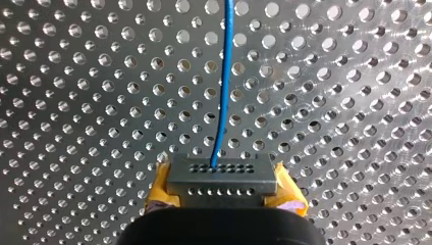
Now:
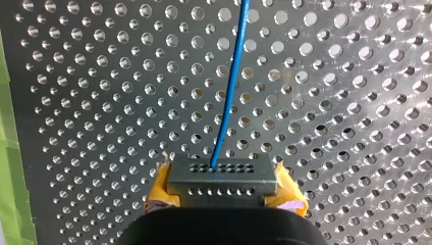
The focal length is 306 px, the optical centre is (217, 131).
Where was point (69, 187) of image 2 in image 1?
[49, 193]
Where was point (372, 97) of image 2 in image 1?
[365, 91]
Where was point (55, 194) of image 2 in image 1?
[34, 201]
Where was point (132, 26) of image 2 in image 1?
[111, 19]
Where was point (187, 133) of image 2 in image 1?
[175, 133]
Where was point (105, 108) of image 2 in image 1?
[84, 109]
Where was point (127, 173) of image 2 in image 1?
[112, 176]
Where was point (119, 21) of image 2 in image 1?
[97, 15]
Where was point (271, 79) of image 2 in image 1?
[263, 74]
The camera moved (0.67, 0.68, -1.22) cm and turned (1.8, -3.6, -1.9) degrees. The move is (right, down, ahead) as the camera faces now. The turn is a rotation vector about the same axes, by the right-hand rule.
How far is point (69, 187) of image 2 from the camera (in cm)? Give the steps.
Match in image 1: (49, 193)
Lens distortion: small
Without the rotation = (49, 193) rotated by (-1.8, 3.6, 1.9) degrees = (70, 196)
Parallax in y = 196 − 187 = 9 px, too small to triangulate
Depth by eye ≈ 31.5 cm
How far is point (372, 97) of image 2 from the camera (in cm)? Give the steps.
Match in image 1: (365, 91)
Lens distortion: small
Without the rotation = (365, 91) rotated by (-1.8, 3.6, 1.9) degrees = (390, 105)
Parallax in x = 390 − 372 = 18 px
Pixels from centre = 390 − 217 = 173 px
Depth = (focal length × move right − pixels from centre × move ahead) / parallax = (306 × 0.67 − 173 × (-1.22)) / 18 = (205.02 − (-211.06)) / 18 = 416.08 / 18 = 23.1 cm
